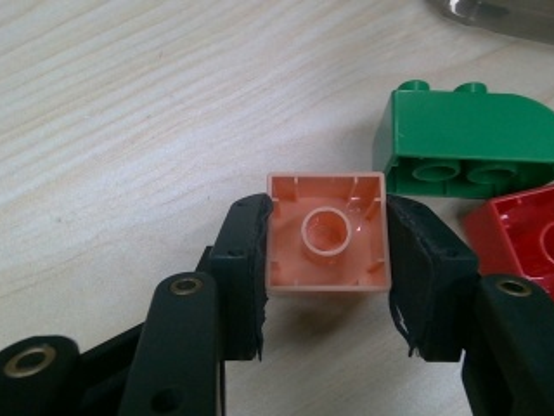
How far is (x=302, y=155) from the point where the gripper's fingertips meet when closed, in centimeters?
3.2

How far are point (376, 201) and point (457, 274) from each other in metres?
0.03

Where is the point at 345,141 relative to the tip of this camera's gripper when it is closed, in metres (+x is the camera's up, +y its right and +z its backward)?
(0.031, 0.009, -0.017)

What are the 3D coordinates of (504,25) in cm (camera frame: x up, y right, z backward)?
(6.7, 8.4, -13.3)

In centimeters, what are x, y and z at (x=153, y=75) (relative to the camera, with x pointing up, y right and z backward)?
(5.1, -4.7, -14.5)

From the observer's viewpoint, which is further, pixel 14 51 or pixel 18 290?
pixel 14 51

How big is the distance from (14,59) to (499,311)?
185 mm

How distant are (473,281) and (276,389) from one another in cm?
6.8

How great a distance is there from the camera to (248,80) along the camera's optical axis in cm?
14.1

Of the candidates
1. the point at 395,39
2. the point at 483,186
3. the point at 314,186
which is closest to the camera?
the point at 314,186

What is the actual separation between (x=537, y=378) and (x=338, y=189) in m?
0.06

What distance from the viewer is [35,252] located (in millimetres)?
129

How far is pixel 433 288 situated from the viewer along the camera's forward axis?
0.07 metres

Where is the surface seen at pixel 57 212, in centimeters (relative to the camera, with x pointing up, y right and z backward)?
(-0.1, -7.5, -13.2)

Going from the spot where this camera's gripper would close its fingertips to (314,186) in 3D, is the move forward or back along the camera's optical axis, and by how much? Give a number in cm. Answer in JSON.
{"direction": "back", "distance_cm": 1.8}

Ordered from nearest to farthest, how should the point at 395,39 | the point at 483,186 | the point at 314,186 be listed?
the point at 314,186 → the point at 483,186 → the point at 395,39

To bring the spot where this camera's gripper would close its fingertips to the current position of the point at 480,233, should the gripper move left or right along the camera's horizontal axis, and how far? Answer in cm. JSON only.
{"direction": "right", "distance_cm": 4.3}

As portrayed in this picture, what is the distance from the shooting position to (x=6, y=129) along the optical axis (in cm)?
14.4

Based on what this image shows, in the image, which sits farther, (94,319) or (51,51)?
(51,51)

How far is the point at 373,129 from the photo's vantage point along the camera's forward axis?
13.1 centimetres

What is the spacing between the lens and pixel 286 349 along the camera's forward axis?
11.3 centimetres

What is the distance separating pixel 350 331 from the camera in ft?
0.37

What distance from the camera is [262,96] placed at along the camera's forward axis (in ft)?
0.45

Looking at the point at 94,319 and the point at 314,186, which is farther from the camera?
the point at 94,319

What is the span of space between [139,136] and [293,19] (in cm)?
7.4

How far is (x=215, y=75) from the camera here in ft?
0.47

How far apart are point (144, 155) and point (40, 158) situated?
1.52 inches
